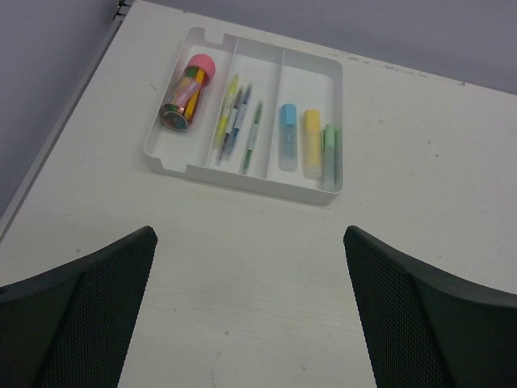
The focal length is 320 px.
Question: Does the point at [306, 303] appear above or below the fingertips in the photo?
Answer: Below

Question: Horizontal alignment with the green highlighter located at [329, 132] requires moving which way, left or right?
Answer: right

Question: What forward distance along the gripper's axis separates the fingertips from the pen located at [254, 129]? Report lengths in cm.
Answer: 31.1

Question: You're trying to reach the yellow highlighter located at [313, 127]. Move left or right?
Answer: right

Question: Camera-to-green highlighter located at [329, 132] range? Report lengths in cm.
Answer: 47.4

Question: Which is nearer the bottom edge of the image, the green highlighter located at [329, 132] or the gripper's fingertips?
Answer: The gripper's fingertips

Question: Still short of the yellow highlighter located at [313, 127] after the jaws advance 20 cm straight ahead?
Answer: Yes

